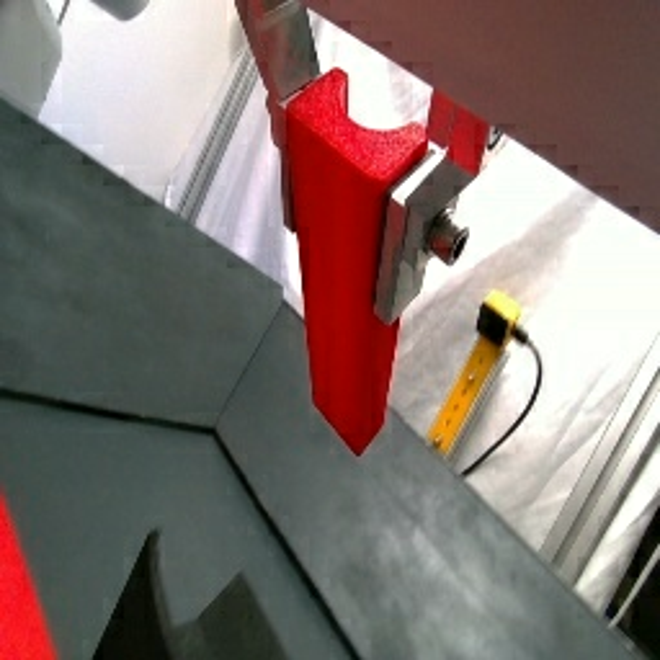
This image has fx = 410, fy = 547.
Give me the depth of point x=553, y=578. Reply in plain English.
Looking through the camera, point x=553, y=578 is about 16.4in away.

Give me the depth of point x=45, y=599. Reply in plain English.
Looking through the camera, point x=45, y=599 is about 9.8in away.

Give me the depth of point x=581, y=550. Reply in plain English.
Looking through the camera, point x=581, y=550 is about 17.9in away.

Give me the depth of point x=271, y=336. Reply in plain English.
Looking through the camera, point x=271, y=336 is about 25.2in away.

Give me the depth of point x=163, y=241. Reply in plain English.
Looking through the camera, point x=163, y=241 is about 19.9in away.

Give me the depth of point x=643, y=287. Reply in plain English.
Looking through the camera, point x=643, y=287 is about 20.3in away.

